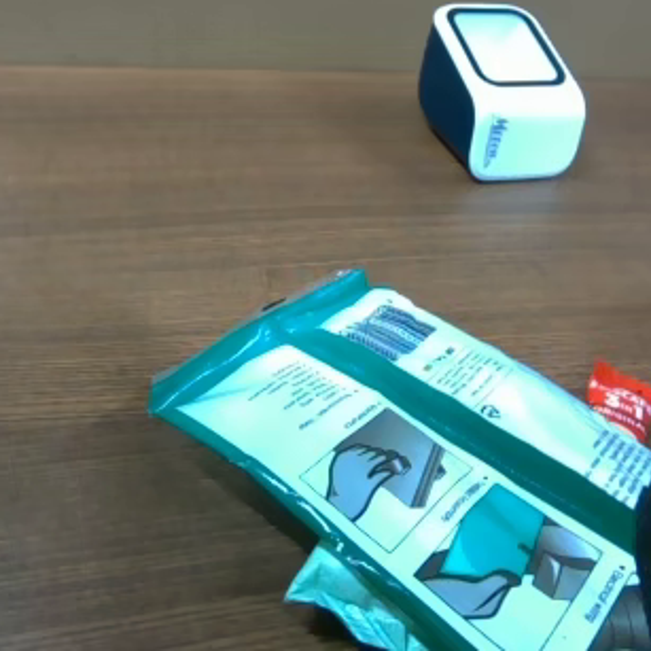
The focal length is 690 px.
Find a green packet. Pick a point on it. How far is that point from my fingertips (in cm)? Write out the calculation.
Where the fingertips would meet: at (275, 514), depth ~ 9.5 cm
Green packet: at (344, 393), depth ~ 27.2 cm
Forward = object depth - fingertip depth = 27.2 - 9.5 = 17.7 cm
Right of the fingertips ~ 2.5 cm
Down from the fingertips ~ 1.5 cm
Straight-line distance = sqrt(forward**2 + right**2 + down**2) = sqrt(17.7**2 + 2.5**2 + 1.5**2) = 17.9 cm
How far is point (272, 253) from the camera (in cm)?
40.5
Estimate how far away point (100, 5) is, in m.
0.562
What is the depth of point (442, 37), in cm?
49.2
